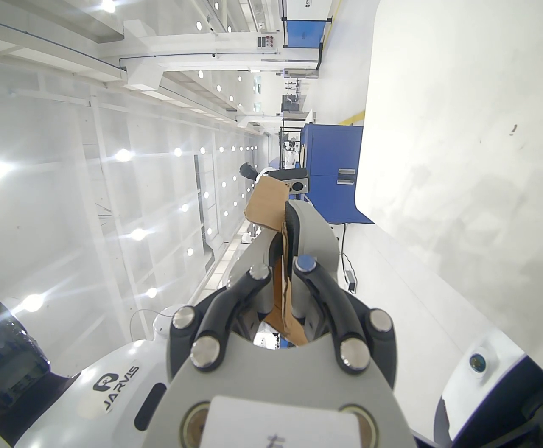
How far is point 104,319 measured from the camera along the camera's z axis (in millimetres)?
3601

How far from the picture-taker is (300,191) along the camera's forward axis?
33.7 centimetres

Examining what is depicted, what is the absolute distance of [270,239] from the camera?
10.5cm

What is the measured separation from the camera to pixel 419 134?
37.1cm

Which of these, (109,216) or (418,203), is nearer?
(418,203)

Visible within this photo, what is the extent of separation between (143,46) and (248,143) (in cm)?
483.4

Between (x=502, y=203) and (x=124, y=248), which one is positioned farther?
(x=124, y=248)

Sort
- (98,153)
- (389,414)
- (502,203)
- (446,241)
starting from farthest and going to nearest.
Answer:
(98,153)
(446,241)
(502,203)
(389,414)

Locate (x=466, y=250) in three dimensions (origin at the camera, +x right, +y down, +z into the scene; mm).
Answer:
(244, 46, 260)

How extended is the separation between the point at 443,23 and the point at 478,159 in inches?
9.61

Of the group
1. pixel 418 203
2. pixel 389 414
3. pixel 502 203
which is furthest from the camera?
pixel 418 203

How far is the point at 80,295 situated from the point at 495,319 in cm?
493.0

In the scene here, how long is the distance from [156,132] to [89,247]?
3081 millimetres

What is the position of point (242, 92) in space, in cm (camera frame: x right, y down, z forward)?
(-135.2, -460.3, 747.0)

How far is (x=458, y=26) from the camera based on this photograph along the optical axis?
0.270m

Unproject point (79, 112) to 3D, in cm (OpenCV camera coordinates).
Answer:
(-348.4, -178.2, 318.8)

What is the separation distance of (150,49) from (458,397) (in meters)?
6.007

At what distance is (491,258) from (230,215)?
811.5 cm

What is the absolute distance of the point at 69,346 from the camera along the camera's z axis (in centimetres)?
297.9

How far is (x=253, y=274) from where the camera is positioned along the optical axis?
3.33 inches

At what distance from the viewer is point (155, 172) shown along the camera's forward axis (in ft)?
15.890

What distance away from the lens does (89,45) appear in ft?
10.875

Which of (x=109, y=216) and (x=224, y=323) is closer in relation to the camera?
(x=224, y=323)
